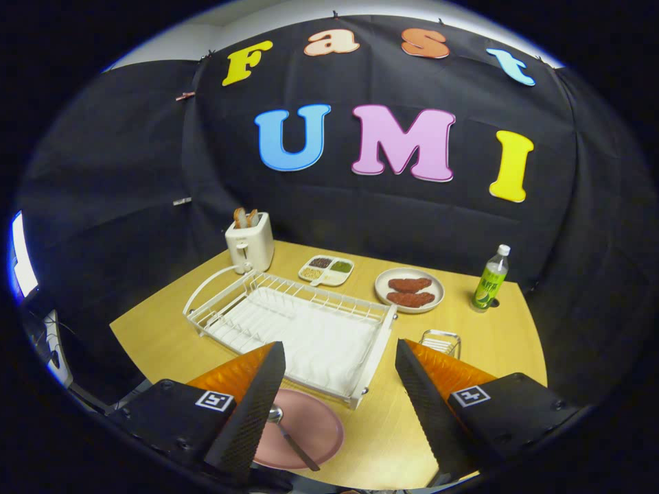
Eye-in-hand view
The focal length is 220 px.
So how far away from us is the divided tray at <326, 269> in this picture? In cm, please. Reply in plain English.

Depth: 69.3 centimetres.

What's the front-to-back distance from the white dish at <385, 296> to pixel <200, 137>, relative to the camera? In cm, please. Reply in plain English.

Roughly 23.3 centimetres.

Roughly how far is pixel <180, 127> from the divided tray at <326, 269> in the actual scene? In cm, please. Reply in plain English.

They're about 101.3 centimetres apart.

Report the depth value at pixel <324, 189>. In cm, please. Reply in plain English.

That's 80.5 centimetres.

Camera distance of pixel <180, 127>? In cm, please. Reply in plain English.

About 72.7 centimetres from the camera.

